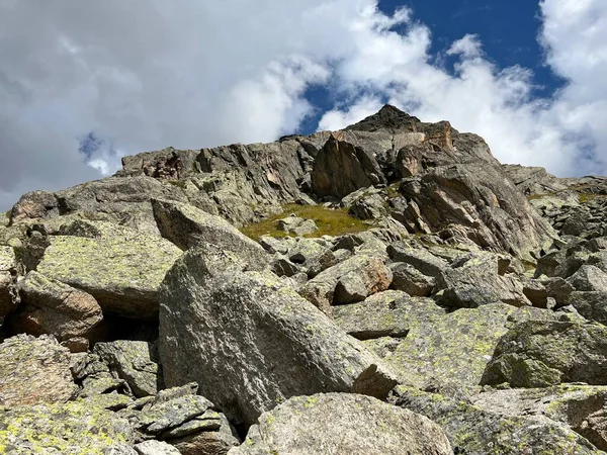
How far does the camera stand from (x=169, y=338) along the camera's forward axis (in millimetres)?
13664

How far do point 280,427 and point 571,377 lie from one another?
880 centimetres

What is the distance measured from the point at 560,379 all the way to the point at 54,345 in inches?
541

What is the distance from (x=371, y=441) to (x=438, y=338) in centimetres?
909

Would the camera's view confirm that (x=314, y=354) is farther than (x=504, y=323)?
No

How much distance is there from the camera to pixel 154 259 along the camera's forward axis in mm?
16984

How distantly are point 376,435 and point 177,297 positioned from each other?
7.23 meters

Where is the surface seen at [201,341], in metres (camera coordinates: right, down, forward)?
(-2.72, 3.05, 12.91)

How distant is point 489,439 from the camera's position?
30.1 ft

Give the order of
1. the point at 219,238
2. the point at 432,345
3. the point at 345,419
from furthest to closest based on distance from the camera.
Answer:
1. the point at 219,238
2. the point at 432,345
3. the point at 345,419

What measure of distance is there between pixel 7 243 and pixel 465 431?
123 ft

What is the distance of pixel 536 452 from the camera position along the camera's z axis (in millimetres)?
8453

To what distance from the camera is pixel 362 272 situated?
22.5m

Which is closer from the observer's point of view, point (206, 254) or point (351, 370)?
point (351, 370)

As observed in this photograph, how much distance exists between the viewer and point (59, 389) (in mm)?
12031

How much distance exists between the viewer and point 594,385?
479 inches

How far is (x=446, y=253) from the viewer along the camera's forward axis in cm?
4759

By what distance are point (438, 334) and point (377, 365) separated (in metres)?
7.14

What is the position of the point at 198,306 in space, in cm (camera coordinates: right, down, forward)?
(-288, 219, 1328)

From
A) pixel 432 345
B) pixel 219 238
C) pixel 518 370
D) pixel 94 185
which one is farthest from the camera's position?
pixel 94 185

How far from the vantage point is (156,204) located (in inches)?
871

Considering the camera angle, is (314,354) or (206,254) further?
(206,254)

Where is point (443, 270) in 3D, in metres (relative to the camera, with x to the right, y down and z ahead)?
(6.50, 2.00, 22.38)
